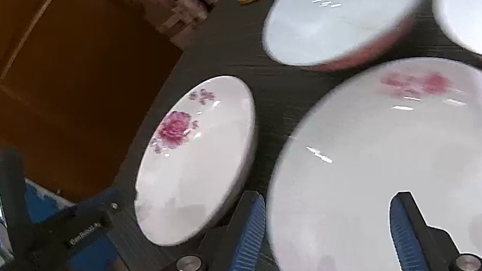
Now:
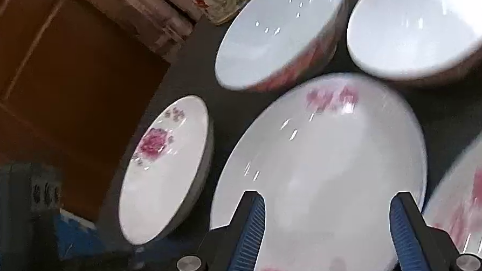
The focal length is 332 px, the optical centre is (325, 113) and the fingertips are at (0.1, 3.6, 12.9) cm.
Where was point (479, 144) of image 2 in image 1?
out of view
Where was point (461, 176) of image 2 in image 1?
out of view
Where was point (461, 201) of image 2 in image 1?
out of view
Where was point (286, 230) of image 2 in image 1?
[365, 233]
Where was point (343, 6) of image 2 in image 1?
out of view
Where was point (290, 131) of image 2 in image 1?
[365, 118]
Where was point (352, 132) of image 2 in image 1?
[444, 122]
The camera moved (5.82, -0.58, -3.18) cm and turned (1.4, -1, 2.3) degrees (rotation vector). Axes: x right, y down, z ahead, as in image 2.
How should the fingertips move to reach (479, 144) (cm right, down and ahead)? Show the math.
In image 1: out of view, so can't triangulate
Depth ~ 15.1 cm
Right of the camera ~ 7.6 cm
Down from the camera ~ 1.5 cm
Offset = (right, down, depth) - fingertips = (7.6, 1.5, 15.1) - (0.1, 3.6, 12.9) = (7.5, -2.1, 2.2) cm
If I closed now, would that point be between the fingertips? no
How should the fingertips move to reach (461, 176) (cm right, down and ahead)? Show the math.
In image 1: out of view, so can't triangulate
Depth ~ 15.2 cm
Right of the camera ~ 6.7 cm
Down from the camera ~ 3.1 cm
Offset = (right, down, depth) - fingertips = (6.7, 3.1, 15.2) - (0.1, 3.6, 12.9) = (6.6, -0.5, 2.3) cm
If I closed now, would that point be between the fingertips? no
